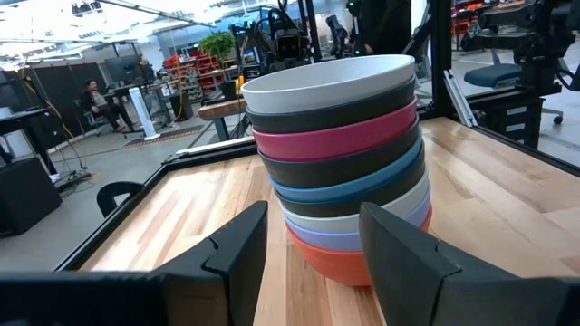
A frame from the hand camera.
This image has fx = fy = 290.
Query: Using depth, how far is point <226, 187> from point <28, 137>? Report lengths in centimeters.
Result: Roughly 418.1 cm in a straight line.
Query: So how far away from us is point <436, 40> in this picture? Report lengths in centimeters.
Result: Looks like 67.3 cm.
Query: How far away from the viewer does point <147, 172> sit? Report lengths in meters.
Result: That's 3.641 m.
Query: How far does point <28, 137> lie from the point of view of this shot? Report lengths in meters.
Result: It's roughly 3.477 m from the lens.
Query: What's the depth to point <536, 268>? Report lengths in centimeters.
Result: The depth is 28.1 cm.
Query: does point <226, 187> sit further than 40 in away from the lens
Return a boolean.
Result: false
